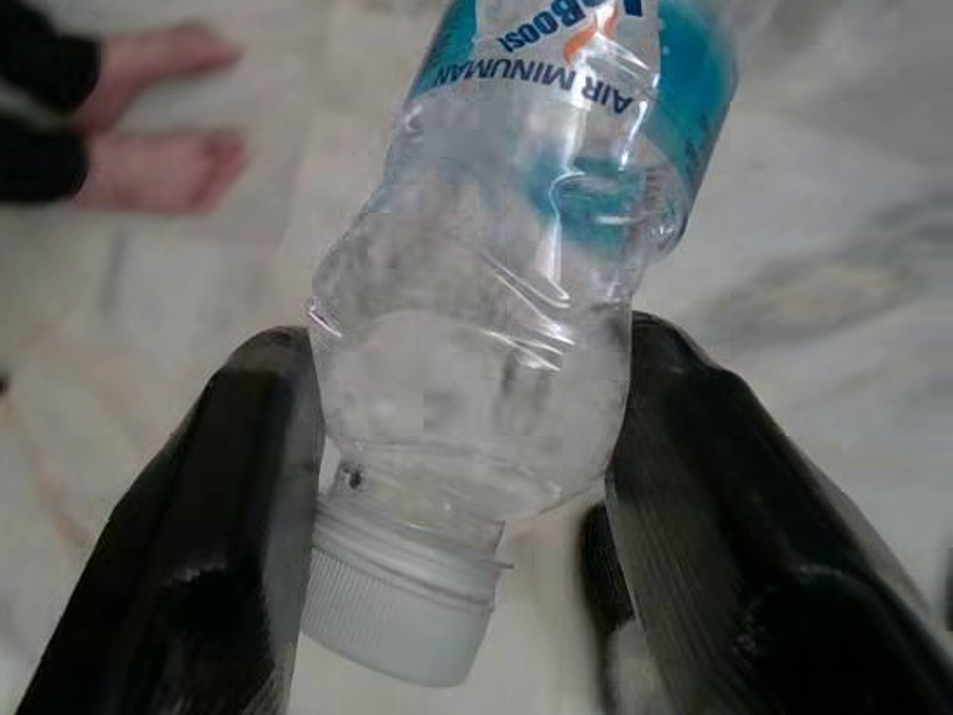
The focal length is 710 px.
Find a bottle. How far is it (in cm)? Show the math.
Position in the image: (563, 114)
Edges: (374, 195), (632, 290)
Size in the image = √((632 − 374)² + (290 − 195)²) = 275 px
Real size ≈ 3.7 cm
Depth = focal length × real size / size in the image = 710 × 3.7 / 275 = 9.6 cm
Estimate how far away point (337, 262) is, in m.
0.10
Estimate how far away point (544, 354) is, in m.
0.08
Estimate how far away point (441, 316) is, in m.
0.09
